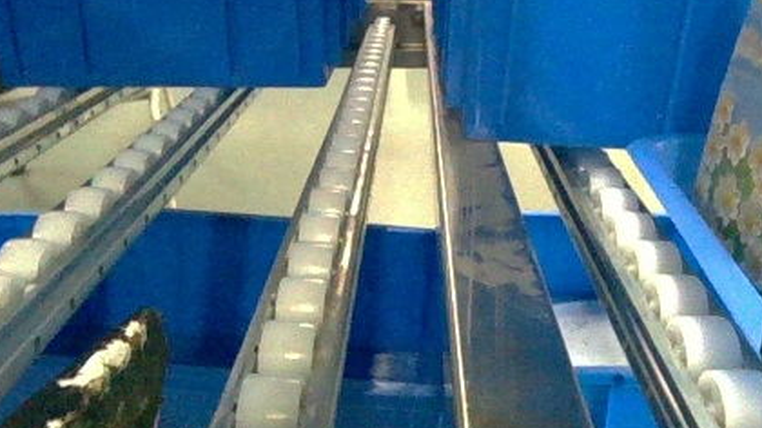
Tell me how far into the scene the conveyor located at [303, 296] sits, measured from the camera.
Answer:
Estimated at 0.337m.
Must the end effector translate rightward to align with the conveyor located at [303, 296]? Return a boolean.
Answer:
False
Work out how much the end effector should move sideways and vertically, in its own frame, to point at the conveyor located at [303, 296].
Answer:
Go 0.056m left and 0.153m down.
